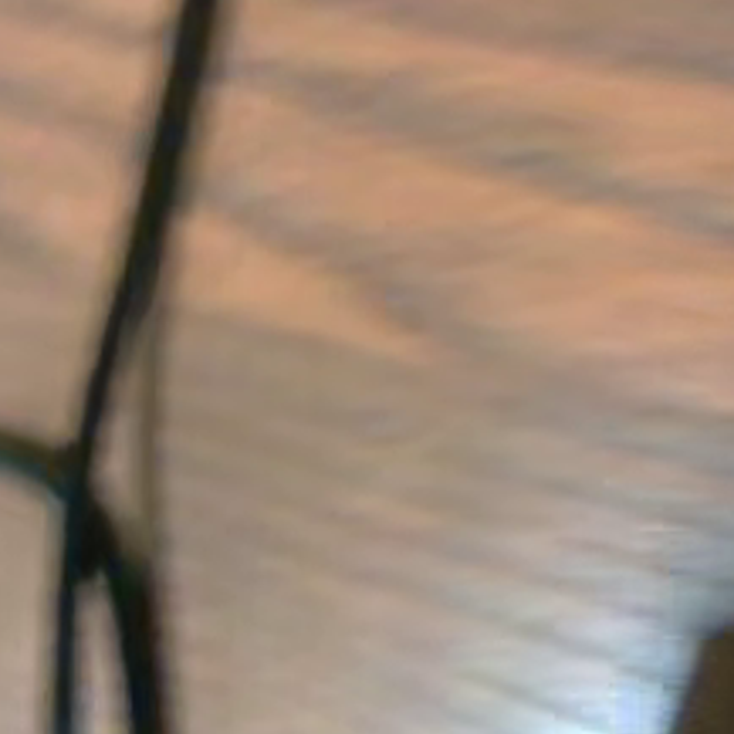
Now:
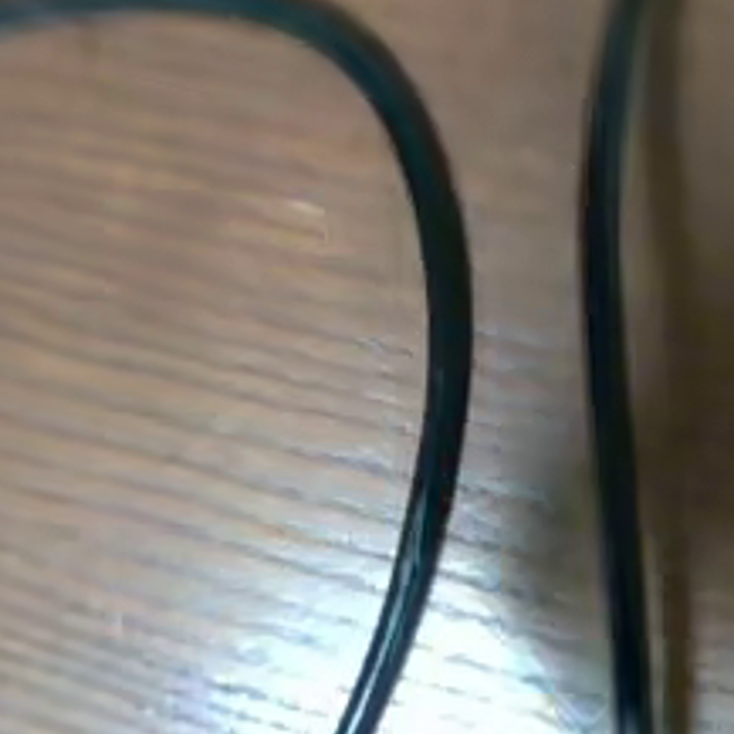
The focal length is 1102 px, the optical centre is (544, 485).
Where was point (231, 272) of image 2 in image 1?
[8, 678]
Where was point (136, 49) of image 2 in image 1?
out of view
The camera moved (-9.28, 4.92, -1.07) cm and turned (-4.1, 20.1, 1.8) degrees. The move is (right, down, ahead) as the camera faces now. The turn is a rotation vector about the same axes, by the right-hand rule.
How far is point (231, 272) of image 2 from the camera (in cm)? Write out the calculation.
Same point in image 1: (8, 678)
Lens distortion: small
With the camera's turn undone = (8, 678) rotated by (4.1, -20.1, -1.8) degrees = (-578, 669)
Shift in x = -578 − 231 = -809 px
Pixels from centre = -578 − 544 = -1122 px
Depth = (focal length × move right − pixels from centre × move ahead) / shift = (1102 × (-9.28) − (-1122) × (-1.07)) / (-809) = (-10226.56 − 1200.54) / (-809) = -11427.1 / (-809) = 14.1 cm
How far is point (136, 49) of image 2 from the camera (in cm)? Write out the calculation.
Same point in image 1: out of view, so can't triangulate
Estimated depth ≈ 14.0 cm
